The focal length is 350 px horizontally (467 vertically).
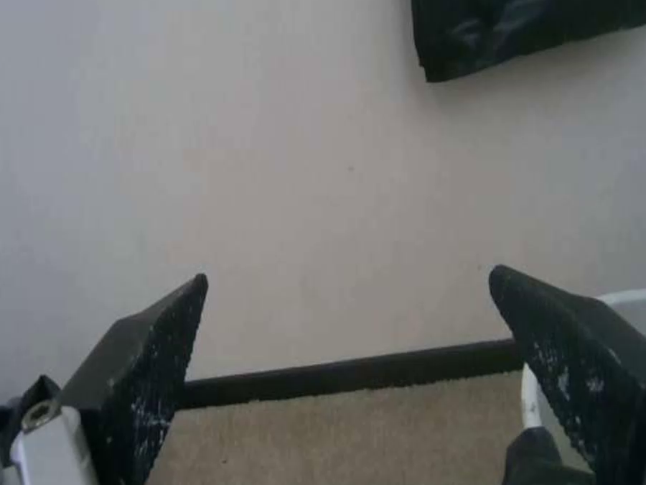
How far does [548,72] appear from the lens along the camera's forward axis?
456 mm

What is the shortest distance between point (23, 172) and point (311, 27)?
0.48 metres

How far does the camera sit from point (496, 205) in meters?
0.53

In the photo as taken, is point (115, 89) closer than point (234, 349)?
Yes

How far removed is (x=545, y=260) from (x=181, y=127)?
570mm

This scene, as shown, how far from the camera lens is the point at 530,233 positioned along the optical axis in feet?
1.76

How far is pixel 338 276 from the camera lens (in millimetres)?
581

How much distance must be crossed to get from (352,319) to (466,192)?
24.4cm

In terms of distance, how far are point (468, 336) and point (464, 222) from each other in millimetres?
172

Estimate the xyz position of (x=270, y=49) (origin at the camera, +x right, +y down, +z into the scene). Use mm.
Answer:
(-67, -185, 448)

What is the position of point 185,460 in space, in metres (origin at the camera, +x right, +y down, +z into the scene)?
(-0.251, 0.298, 0.629)

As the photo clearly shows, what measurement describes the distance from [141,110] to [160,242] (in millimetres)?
160

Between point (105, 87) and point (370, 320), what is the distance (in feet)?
1.59

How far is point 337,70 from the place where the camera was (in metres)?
0.46

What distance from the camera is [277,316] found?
619mm

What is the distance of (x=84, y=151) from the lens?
51.6cm

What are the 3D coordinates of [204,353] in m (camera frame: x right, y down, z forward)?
(-0.228, 0.161, 0.672)

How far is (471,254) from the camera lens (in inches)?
21.92

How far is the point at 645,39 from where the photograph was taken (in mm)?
432

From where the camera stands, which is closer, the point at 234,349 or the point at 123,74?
the point at 123,74
